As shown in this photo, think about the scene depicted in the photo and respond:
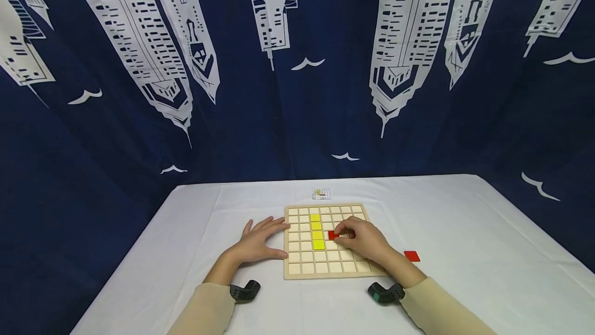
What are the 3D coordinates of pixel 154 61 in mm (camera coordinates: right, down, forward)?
(-310, -267, 501)

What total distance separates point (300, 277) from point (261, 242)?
116 mm

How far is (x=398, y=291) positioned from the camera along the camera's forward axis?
397 millimetres

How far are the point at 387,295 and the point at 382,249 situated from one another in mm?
86

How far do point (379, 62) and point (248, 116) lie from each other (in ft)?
1.11

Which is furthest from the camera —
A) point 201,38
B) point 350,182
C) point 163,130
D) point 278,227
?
point 350,182

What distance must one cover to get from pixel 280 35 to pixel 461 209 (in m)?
0.66

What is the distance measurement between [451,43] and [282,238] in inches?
23.49

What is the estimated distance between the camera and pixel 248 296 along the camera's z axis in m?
0.42

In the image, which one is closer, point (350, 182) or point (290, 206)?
point (290, 206)

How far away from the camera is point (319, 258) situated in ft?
1.63

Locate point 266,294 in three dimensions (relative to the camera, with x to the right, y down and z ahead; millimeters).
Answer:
(-50, 278, 440)

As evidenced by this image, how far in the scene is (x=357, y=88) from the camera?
21.64 inches

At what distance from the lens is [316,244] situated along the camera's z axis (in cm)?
52.5

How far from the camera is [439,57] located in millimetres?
466

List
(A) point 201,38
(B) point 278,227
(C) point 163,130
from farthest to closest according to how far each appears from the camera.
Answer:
(C) point 163,130
(B) point 278,227
(A) point 201,38

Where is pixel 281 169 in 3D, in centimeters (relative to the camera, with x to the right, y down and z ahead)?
(-3.1, 0.7, 71.5)

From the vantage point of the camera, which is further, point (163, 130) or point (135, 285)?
point (163, 130)

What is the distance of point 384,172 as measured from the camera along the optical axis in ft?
2.35

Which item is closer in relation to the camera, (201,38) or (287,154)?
(201,38)

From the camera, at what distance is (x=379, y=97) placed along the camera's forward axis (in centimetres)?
55.3

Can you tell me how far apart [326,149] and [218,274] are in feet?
1.47

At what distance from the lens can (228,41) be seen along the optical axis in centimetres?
46.8
